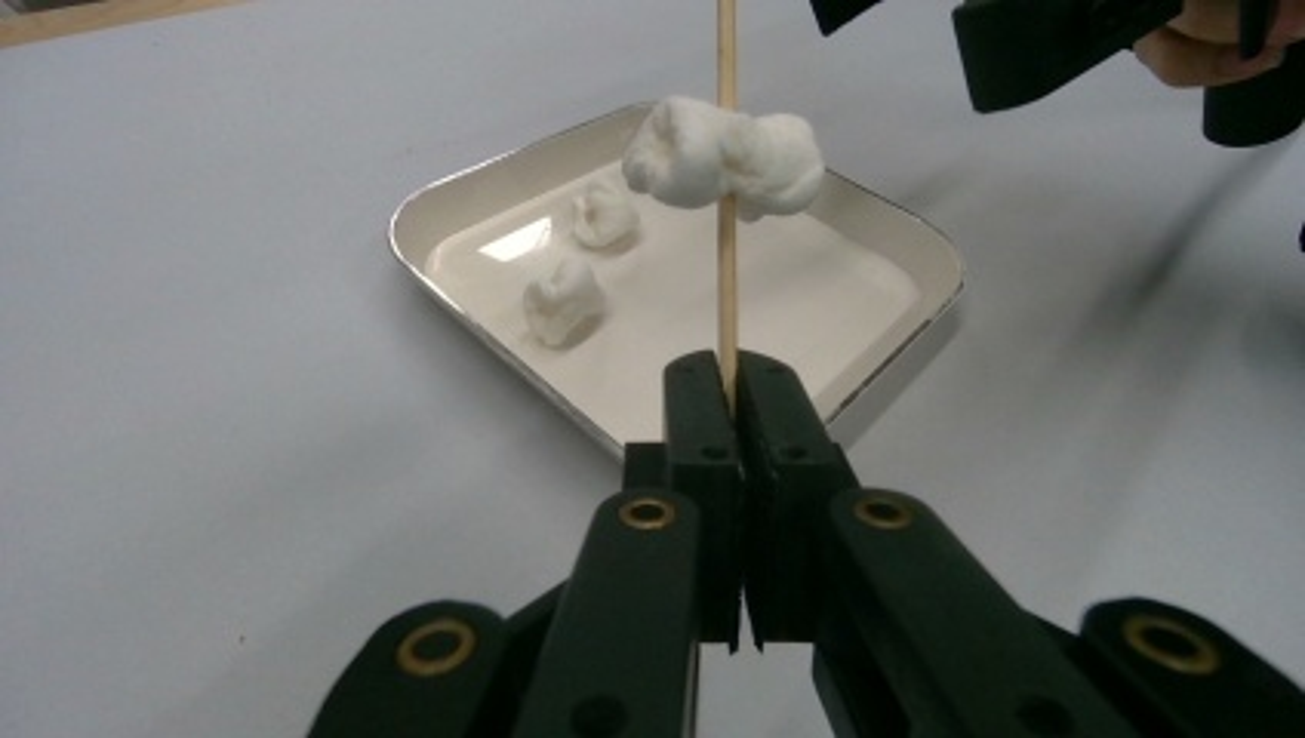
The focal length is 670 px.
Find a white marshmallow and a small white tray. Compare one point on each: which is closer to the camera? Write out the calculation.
White marshmallow: pixel (564, 299), depth ≈ 19.3 cm
Small white tray: pixel (851, 269), depth ≈ 24.4 cm
Compare the depths: 19.3 < 24.4
Closer to the camera: white marshmallow
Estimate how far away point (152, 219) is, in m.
0.227
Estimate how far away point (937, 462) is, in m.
0.190
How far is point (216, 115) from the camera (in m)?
0.275
